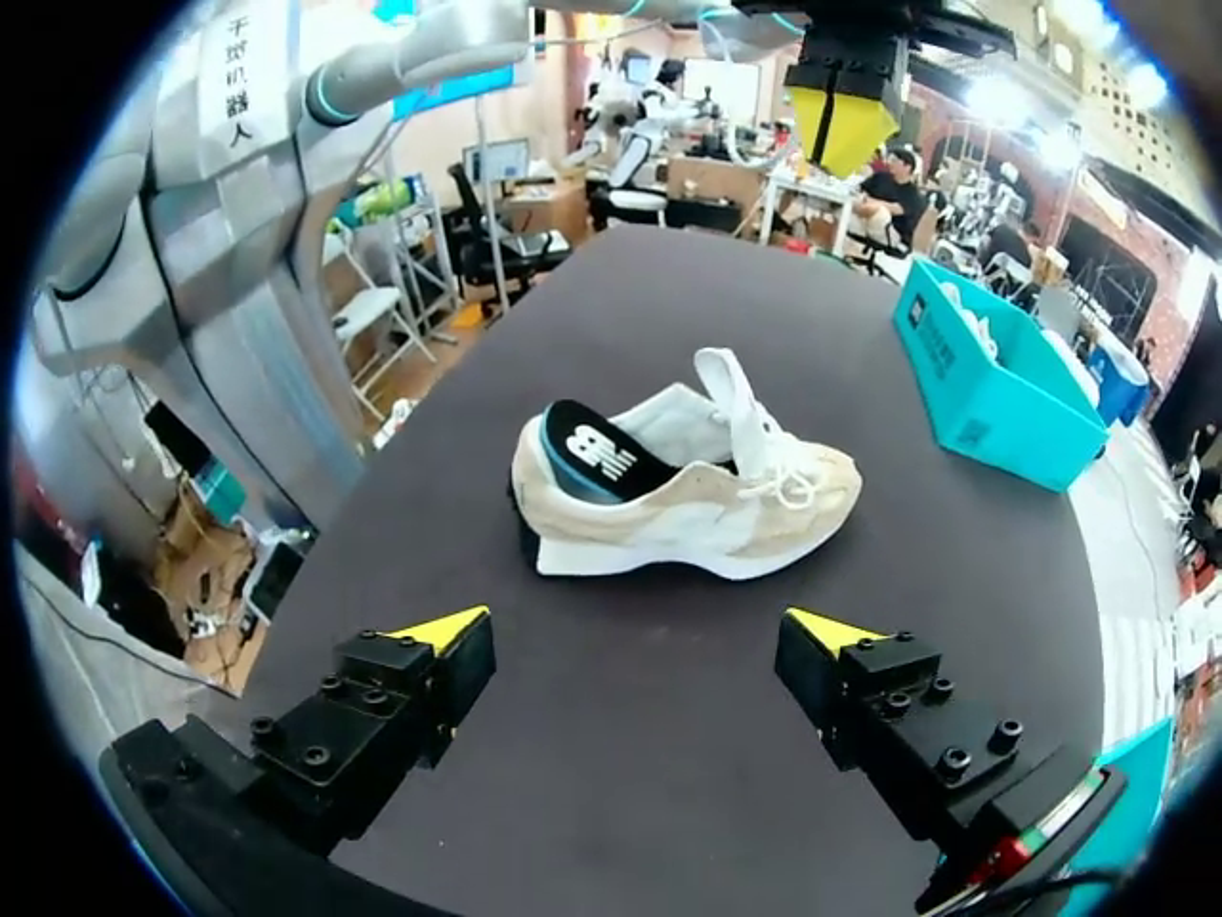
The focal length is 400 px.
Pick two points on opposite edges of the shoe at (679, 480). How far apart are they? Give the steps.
Real size ≈ 14.4 cm
Opposite edges: (650, 399), (714, 575)
Apparent size = √((714 - 650)² + (575 - 399)²) = 187 px
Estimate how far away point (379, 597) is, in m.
0.287
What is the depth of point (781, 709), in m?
0.244
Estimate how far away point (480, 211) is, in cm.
141.1
